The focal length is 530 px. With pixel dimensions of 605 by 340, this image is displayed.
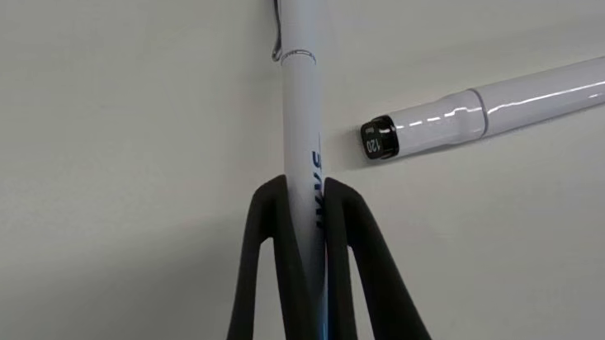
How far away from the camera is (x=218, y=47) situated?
0.16m

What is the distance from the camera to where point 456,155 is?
0.18m

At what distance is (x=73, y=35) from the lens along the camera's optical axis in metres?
0.14

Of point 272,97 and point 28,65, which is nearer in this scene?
point 28,65

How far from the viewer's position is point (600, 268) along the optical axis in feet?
0.65

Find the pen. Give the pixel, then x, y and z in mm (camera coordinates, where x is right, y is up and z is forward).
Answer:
[302,70], at (0, 24, 132)

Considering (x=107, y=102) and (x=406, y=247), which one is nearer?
(x=107, y=102)

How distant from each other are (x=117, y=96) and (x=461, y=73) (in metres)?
0.11

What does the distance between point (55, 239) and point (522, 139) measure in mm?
157

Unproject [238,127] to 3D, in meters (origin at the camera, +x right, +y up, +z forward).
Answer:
(-0.019, 0.012, 0.157)

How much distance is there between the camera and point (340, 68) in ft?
0.57

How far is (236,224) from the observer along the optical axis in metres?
0.15

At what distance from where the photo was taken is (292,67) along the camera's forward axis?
0.13 m

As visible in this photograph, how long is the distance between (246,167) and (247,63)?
0.103 feet

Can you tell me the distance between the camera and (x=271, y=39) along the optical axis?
166mm

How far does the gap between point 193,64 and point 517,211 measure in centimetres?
11.9

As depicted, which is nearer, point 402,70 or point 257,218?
point 257,218

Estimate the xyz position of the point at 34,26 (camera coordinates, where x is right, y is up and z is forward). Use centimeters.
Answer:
(-7.2, 3.8, 14.2)
